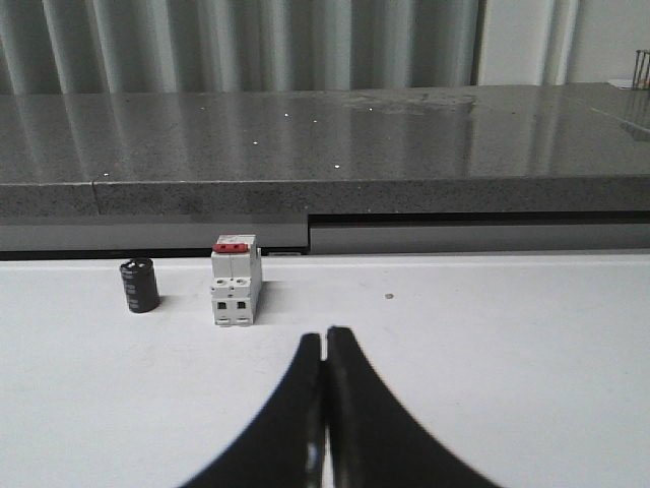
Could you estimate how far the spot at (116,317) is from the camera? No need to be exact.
Roughly 48 cm from the viewpoint.
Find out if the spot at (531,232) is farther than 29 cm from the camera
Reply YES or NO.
YES
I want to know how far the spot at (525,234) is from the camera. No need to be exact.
The depth is 58 cm.
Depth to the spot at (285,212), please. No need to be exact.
Estimated at 55 cm.
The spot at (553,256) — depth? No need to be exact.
The camera is 57 cm from the spot at (553,256).
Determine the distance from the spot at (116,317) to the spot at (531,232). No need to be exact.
Approximately 45 cm.
